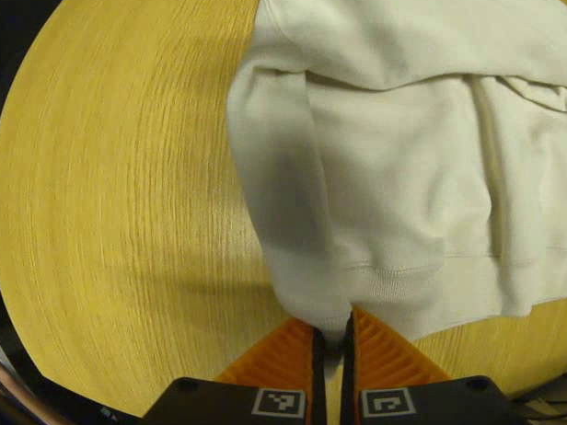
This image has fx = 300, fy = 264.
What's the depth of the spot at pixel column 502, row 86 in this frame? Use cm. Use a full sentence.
From the look of it, the spot at pixel column 502, row 86 is 13.0 centimetres from the camera.
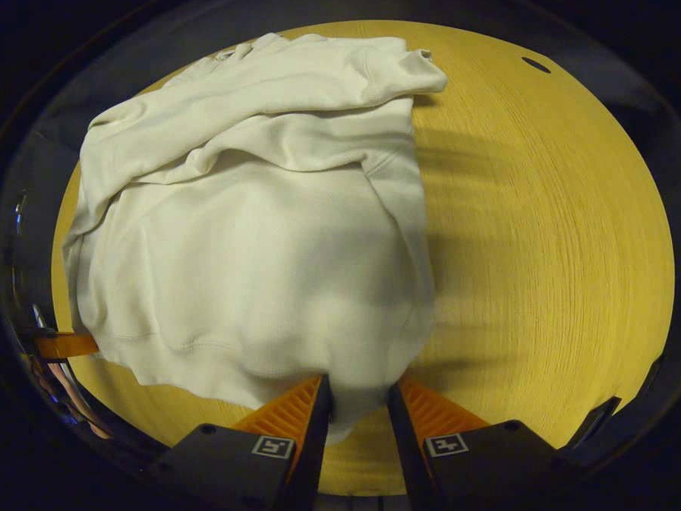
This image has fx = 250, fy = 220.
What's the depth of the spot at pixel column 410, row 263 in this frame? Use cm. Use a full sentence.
From the look of it, the spot at pixel column 410, row 263 is 12.5 centimetres from the camera.
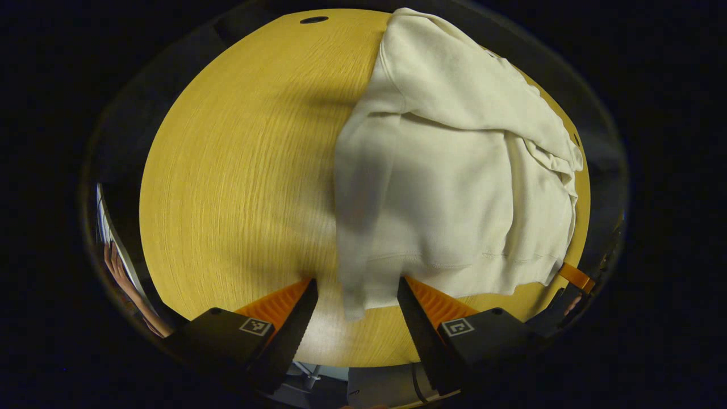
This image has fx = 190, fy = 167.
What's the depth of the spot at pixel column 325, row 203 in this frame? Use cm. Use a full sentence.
From the look of it, the spot at pixel column 325, row 203 is 17.3 centimetres from the camera.
